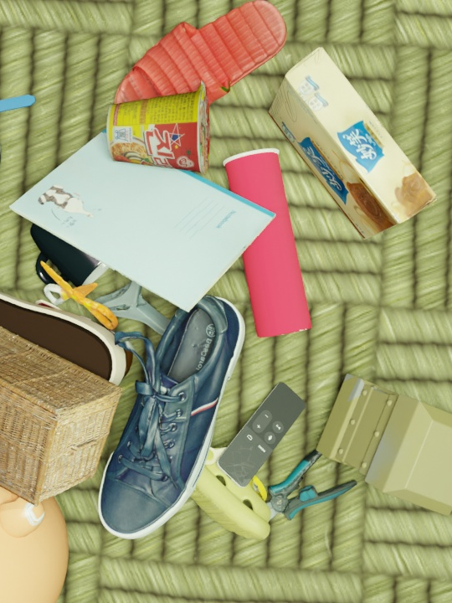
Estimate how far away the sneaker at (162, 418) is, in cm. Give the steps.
Opposite edges: (177, 310), (154, 530)
Real span parallel to the image plane ≈ 24.3 cm
Span in pixels = sqrt((177 - 154)^2 + (530 - 310)^2) = 221 px
Focal length ≈ 770 px
Depth = focal length * real span / span in pixels = 770 * 24.3 / 221 = 84.7 cm
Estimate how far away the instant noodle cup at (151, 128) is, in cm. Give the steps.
Opposite edges: (106, 129), (209, 129)
Real span parallel to the image plane ≈ 12.2 cm
Span in pixels = 209 - 106 = 103 px
Depth = focal length * real span / span in pixels = 770 * 12.2 / 103 = 91.2 cm
